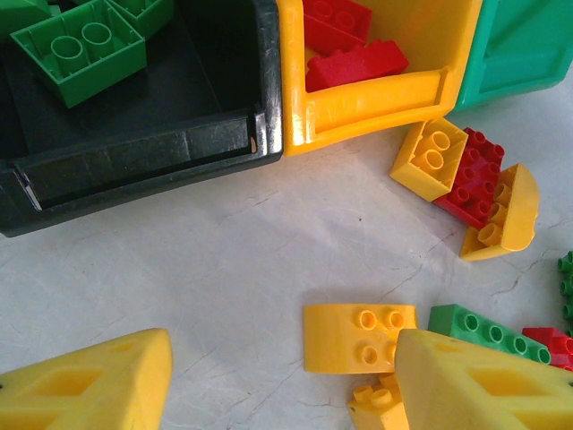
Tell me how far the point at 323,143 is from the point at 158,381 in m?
0.135

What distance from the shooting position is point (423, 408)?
7.7cm

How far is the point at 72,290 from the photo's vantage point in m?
0.155

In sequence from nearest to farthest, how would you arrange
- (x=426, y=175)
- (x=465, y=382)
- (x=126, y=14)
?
(x=465, y=382) < (x=126, y=14) < (x=426, y=175)

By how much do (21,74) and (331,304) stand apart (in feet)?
0.633

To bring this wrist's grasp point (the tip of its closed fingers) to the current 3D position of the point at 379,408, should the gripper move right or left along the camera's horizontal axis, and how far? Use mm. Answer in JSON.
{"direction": "right", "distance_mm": 42}

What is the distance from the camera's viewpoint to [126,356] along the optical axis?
7.3cm

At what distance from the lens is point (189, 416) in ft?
0.501

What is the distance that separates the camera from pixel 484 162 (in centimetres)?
22.9

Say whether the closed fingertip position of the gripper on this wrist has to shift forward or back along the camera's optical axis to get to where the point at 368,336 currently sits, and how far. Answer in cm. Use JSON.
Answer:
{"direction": "forward", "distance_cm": 7.3}

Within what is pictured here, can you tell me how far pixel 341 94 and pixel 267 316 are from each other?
0.384 ft

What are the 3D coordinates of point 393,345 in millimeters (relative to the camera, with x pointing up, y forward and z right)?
(-62, 167, 54)

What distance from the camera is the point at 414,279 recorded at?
0.207 meters

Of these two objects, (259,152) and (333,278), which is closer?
(259,152)

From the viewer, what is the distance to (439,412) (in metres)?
0.069

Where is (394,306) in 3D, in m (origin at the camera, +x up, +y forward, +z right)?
(-0.045, 0.176, 0.057)

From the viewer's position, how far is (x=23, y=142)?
162 millimetres

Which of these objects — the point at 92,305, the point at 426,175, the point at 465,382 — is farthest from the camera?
the point at 426,175

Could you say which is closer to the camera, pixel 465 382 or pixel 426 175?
pixel 465 382

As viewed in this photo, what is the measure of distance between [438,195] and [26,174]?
20.7 cm

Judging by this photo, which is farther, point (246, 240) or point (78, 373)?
point (246, 240)

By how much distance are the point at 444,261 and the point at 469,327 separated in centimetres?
4.5

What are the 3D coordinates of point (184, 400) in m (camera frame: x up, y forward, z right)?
(-0.082, 0.154, -0.043)

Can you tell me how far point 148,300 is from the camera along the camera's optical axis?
0.162 m

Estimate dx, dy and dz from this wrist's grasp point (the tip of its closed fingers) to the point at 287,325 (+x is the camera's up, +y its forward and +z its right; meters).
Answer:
(-0.020, 0.085, 0.002)

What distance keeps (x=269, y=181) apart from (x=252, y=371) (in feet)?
0.326

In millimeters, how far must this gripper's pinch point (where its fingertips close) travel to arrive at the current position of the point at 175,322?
87
